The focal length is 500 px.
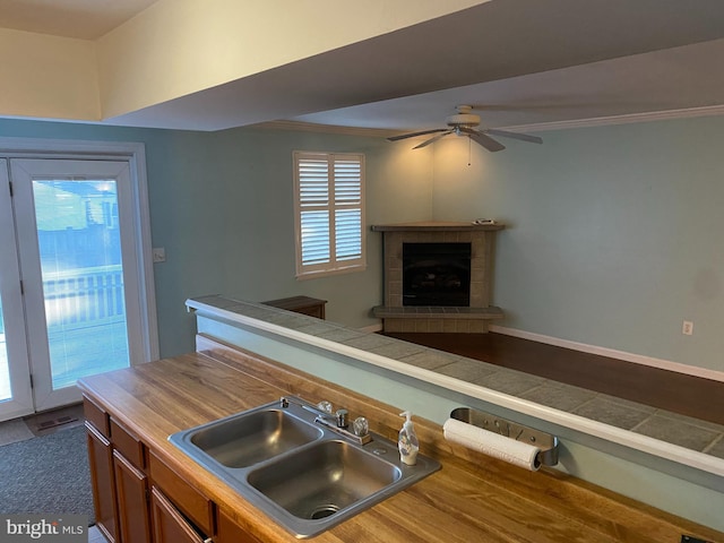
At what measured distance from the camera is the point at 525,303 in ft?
19.6

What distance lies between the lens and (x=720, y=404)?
4055 mm

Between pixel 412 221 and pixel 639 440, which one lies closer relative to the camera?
pixel 639 440

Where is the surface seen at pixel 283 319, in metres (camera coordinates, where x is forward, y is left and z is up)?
(2.39, 0.38, -0.23)

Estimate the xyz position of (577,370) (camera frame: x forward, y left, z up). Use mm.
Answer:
(4859, -2099, -964)

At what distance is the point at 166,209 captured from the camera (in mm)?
4254

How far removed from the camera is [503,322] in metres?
6.21

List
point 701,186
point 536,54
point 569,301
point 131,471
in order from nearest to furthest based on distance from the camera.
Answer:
point 536,54
point 131,471
point 701,186
point 569,301

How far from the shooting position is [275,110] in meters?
2.56

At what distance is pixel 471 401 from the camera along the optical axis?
1.58 metres

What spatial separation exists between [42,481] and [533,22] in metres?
3.47

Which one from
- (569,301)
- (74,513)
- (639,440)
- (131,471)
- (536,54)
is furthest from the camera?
(569,301)

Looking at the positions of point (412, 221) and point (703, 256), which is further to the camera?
point (412, 221)

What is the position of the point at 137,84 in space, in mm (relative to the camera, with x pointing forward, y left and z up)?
(2504, 1127, 940)

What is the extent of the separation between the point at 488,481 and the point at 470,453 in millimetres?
101

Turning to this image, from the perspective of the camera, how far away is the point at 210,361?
8.60 feet

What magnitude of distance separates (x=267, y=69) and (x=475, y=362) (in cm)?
124

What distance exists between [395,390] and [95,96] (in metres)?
2.42

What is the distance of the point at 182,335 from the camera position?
4.45m

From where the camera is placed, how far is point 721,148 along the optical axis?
4391 mm

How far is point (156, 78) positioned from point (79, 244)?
211cm

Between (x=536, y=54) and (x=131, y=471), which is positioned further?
(x=131, y=471)

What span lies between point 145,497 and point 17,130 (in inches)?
114
